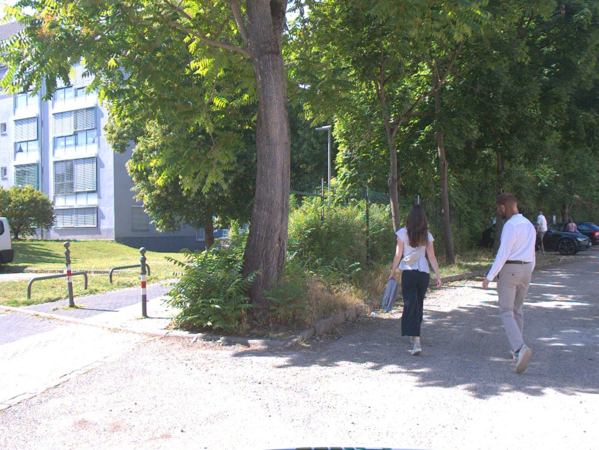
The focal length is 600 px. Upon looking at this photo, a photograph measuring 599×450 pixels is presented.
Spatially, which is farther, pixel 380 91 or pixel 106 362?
pixel 380 91

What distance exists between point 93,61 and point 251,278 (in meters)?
4.18

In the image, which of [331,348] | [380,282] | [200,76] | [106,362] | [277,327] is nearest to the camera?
[106,362]

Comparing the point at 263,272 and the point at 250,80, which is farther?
the point at 250,80

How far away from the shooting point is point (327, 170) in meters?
23.1

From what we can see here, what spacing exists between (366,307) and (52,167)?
36757 mm

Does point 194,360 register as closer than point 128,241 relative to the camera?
Yes

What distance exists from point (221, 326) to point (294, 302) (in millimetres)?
1049

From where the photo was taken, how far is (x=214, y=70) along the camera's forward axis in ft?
32.6

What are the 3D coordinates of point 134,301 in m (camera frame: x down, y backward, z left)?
(1.38, -11.52, 3.13)

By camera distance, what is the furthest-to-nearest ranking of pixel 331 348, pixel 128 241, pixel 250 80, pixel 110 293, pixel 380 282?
pixel 128 241 > pixel 110 293 > pixel 380 282 > pixel 250 80 > pixel 331 348

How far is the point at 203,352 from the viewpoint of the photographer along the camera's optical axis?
23.4 feet

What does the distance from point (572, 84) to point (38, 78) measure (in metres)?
16.5

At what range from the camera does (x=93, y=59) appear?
9.46 meters

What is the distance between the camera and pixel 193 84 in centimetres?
957

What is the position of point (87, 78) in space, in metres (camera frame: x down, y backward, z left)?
(-2.20, -9.56, 3.34)

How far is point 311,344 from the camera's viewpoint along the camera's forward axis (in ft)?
23.9

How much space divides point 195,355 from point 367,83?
8.38 m

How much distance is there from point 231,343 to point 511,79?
13042 mm

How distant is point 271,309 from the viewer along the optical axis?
7.98m

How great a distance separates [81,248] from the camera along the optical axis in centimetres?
3271

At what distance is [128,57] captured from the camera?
7.92 m

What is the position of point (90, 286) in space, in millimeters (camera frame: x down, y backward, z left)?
(1337, -13963, 4804)
